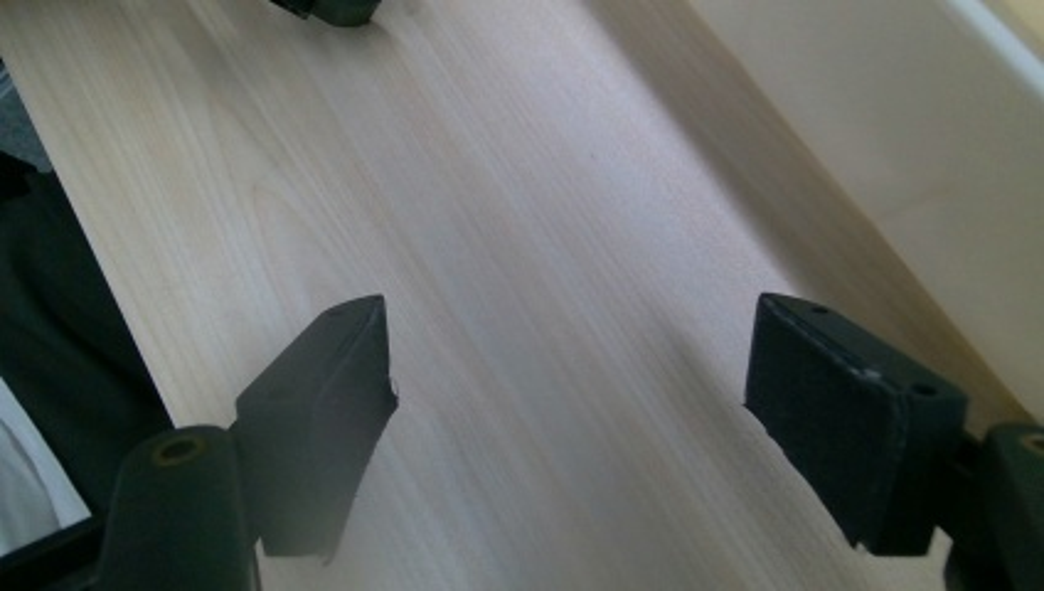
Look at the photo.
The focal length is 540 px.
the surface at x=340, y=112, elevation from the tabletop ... 0.0 centimetres
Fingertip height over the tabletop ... 4.7 centimetres
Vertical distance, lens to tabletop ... 15.9 centimetres
